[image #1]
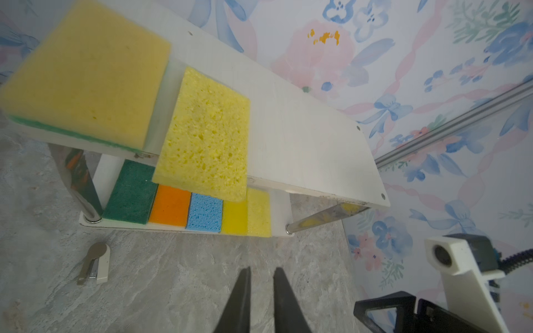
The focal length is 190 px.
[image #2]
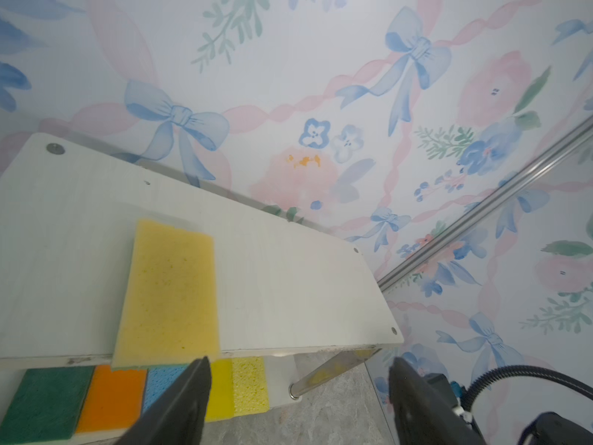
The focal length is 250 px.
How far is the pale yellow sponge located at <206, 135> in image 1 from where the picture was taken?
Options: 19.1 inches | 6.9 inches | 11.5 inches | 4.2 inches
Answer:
6.9 inches
